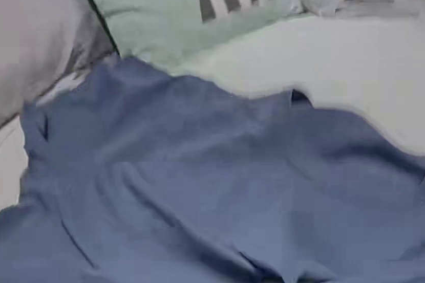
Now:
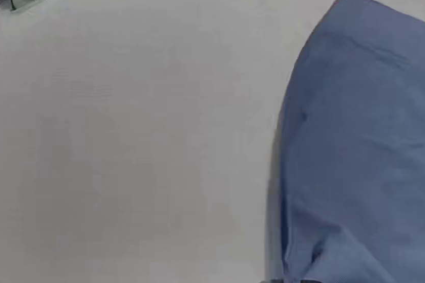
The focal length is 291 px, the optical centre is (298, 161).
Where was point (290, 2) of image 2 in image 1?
out of view
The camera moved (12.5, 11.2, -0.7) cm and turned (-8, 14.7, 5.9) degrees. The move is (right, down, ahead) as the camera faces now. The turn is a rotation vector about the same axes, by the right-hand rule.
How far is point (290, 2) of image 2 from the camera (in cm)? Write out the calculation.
In image 1: out of view, so can't triangulate
Depth ≈ 35.6 cm
